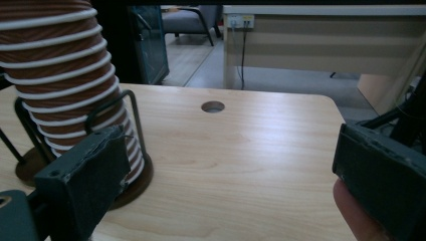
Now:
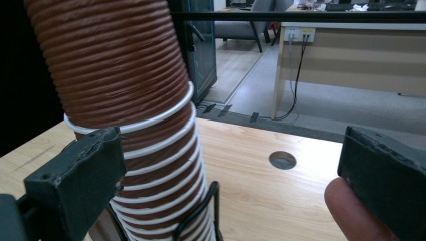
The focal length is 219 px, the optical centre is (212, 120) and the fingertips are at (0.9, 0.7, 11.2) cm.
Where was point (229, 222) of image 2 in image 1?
[160, 152]
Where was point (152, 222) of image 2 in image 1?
[61, 109]
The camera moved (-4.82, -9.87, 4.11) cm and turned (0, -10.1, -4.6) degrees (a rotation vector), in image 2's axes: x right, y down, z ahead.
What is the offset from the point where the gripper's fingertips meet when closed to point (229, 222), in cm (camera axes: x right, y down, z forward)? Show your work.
Same point in image 1: (160, 152)
Lens distortion: small
Without the rotation = (160, 152) rotated by (0, 10.1, 4.6) degrees = (197, 149)
Parallax in y = 149 − 222 = -73 px
Pixels from centre = 149 − 120 = 29 px
Depth = (focal length × move down − pixels from centre × move ahead) / parallax = (219 × (-9.87) − 29 × 4.11) / (-73) = (-2161.53 − 119.19) / (-73) = -2280.72 / (-73) = 31.2 cm
Right of the camera ≈ 2.5 cm
Down from the camera ≈ 14.7 cm
From the fingertips = (right, down, depth) − fingertips = (2.5, 14.7, 31.2) − (0.9, 0.7, 11.2) = (1.6, 14.0, 20.0) cm
Is that point where the fingertips would close? no
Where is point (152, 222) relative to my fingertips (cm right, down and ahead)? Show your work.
Same point in image 1: (61, 109)
Lens distortion: small
Without the rotation = (61, 109) rotated by (0, 10.1, 4.6) degrees = (113, 101)
Parallax in y = 101 − 222 = -121 px
Pixels from centre = 101 − 120 = -19 px
Depth = (focal length × move down − pixels from centre × move ahead) / parallax = (219 × (-9.87) − (-19) × 4.11) / (-121) = (-2161.53 − (-78.09)) / (-121) = -2083.44 / (-121) = 17.2 cm
Right of the camera = (x − centre x) × depth / focal length = (152 − 212) × 17.2 / 219 = -4.7 cm
Down from the camera = (y − centre y) × depth / focal length = (222 − 120) × 17.2 / 219 = 8.0 cm
From the fingertips = (right, down, depth) − fingertips = (-4.7, 8.0, 17.2) − (0.9, 0.7, 11.2) = (-5.6, 7.3, 6.0) cm
Is that point where the fingertips would close? no
